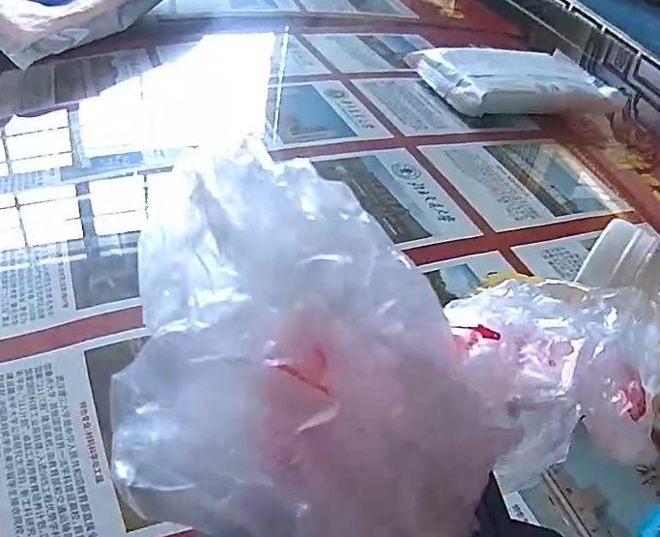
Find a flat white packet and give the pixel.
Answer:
(508, 75)

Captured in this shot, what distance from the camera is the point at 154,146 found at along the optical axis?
10.84 inches

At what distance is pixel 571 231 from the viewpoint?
0.871 feet

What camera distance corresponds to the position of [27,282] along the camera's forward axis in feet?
0.655

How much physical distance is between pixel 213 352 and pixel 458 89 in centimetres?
30.4

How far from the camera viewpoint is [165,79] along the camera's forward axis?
0.334 meters

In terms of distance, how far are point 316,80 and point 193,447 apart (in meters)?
0.309

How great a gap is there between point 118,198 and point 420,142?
0.513 feet

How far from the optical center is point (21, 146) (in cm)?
26.7

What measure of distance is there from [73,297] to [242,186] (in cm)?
13.4

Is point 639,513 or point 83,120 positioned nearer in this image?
point 639,513

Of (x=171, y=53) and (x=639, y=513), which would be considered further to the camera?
(x=171, y=53)

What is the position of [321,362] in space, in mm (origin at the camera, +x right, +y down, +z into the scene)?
(-1, 12, 76)

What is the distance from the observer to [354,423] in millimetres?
77

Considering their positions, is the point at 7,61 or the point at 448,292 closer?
the point at 448,292

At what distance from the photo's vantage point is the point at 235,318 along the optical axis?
77mm

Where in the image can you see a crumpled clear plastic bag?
(315, 405)

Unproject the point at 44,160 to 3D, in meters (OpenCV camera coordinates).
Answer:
(-0.136, -0.054, 0.259)

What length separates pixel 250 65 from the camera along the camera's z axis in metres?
0.359
